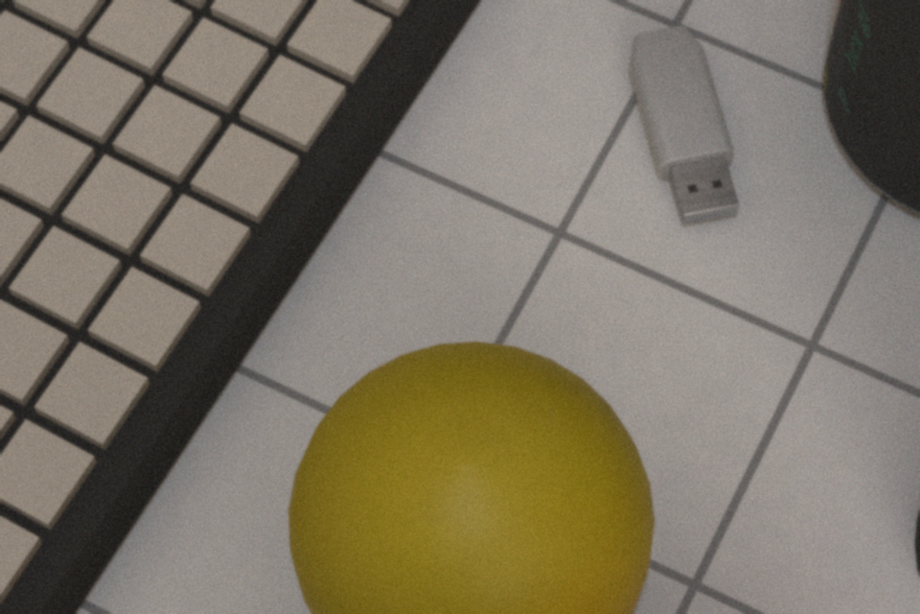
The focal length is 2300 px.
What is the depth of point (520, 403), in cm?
39.8
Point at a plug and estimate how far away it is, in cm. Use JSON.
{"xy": [684, 122], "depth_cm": 48.5}
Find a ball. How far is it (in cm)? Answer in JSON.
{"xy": [471, 492], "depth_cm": 38.9}
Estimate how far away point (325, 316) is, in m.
0.476
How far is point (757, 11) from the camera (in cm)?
50.7
